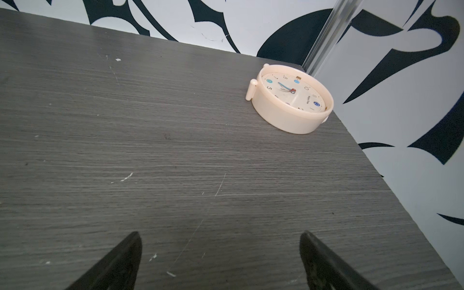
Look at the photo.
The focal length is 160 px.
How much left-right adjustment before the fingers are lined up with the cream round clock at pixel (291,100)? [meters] 0.098 m right
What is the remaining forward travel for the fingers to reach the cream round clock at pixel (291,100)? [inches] 6.8 in
